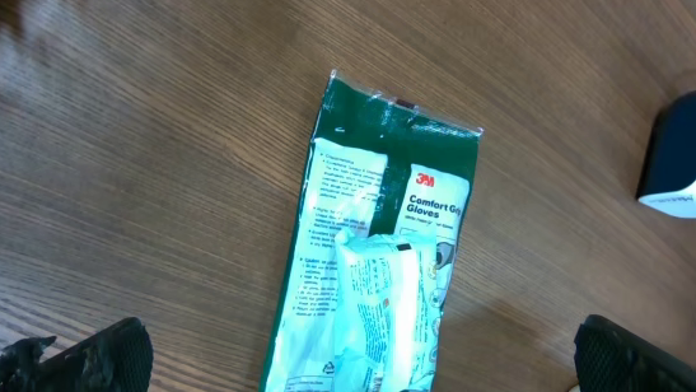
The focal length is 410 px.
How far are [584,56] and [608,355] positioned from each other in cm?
37.3

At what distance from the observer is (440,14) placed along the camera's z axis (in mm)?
314

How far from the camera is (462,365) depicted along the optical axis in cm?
33.4

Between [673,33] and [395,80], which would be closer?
[395,80]

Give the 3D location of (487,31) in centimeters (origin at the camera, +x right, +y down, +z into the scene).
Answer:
(11.4, -13.4, 33.0)

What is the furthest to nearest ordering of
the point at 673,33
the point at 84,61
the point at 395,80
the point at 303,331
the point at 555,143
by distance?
the point at 673,33 → the point at 555,143 → the point at 395,80 → the point at 303,331 → the point at 84,61

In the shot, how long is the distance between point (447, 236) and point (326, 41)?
0.163m

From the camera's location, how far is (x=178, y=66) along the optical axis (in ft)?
0.820

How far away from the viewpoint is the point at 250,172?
0.267m

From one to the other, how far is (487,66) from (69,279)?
324 millimetres

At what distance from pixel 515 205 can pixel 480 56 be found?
12.8 cm

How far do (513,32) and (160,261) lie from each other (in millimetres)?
319

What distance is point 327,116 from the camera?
0.898 ft

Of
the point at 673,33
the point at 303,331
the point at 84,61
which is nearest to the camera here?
the point at 84,61

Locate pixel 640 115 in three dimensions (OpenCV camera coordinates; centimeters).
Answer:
(29.6, -8.2, 40.2)

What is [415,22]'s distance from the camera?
0.306 metres

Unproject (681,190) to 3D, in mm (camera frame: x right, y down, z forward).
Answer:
(303, -5, 360)

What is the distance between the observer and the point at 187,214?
0.255 m

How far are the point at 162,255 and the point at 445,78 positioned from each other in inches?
9.26

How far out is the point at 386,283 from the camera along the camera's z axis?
0.255 m

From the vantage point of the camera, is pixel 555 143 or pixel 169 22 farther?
pixel 555 143

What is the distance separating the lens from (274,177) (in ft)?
0.895

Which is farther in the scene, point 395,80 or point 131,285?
point 395,80
